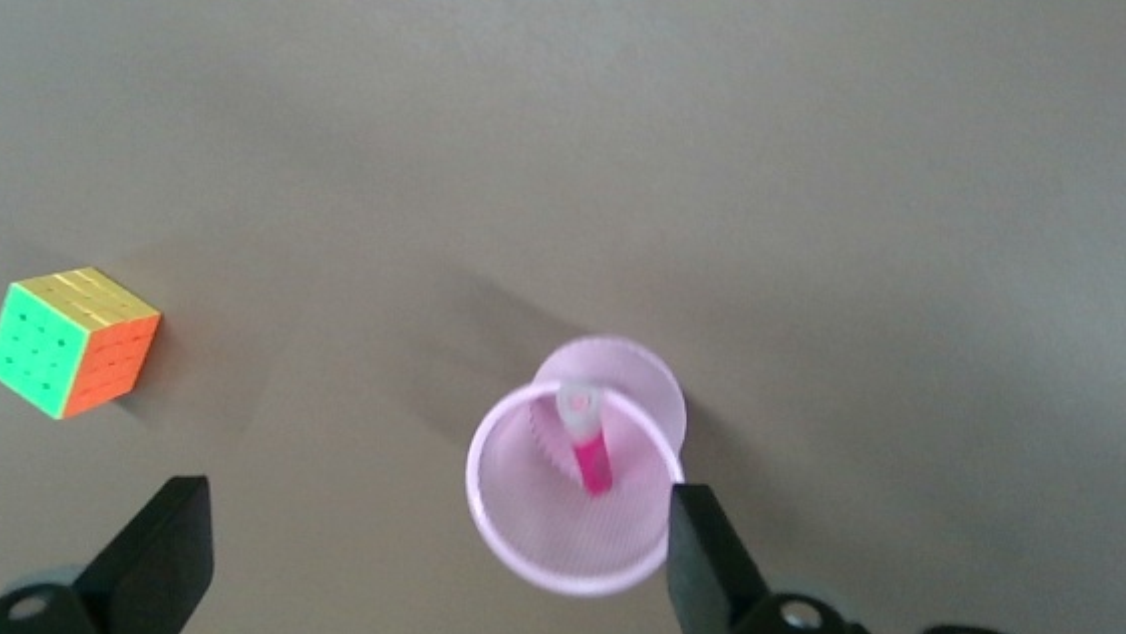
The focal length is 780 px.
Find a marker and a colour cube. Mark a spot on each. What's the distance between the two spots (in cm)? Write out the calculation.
Marker: pixel (585, 444), depth ≈ 32.3 cm
Colour cube: pixel (73, 340), depth ≈ 43.1 cm
Offset across the image ≈ 27.3 cm
Depth offset = 43.1 - 32.3 = 10.8 cm
Distance = √(offset across the image² + depth offset²) = √(27.3² + 10.8²) = 29.4 cm
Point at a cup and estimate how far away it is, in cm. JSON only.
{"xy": [575, 494], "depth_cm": 39.3}
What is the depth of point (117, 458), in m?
0.504
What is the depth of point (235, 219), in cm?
45.9
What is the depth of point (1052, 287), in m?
0.345
